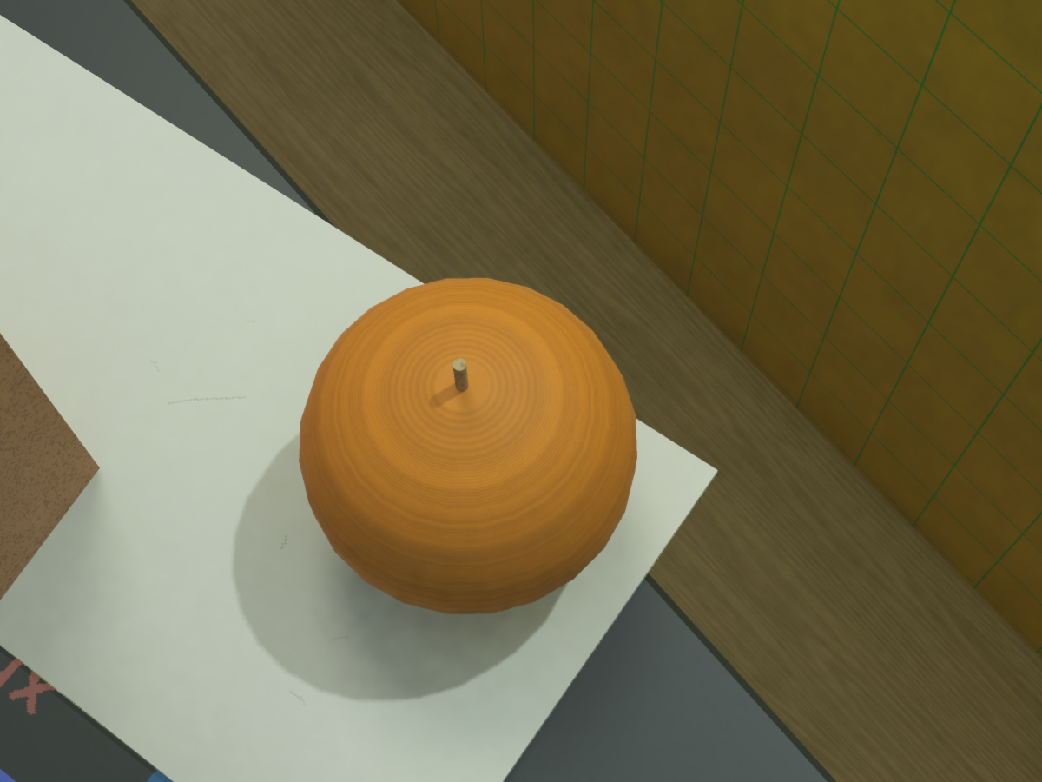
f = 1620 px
What distance is the surface at x=28, y=588 from the camera at? Use a full sentence. From where the picture was taken, the surface at x=28, y=588 is about 36.1 cm away.
Give an estimate of the distance between the surface at x=860, y=255 and the surface at x=517, y=102. Use a full sentence. The direct distance between the surface at x=860, y=255 and the surface at x=517, y=102 works out to 36.2 cm.
Estimate depth: the surface at x=410, y=404. Use a full sentence. The distance between the camera and the surface at x=410, y=404 comes out to 30.8 cm.
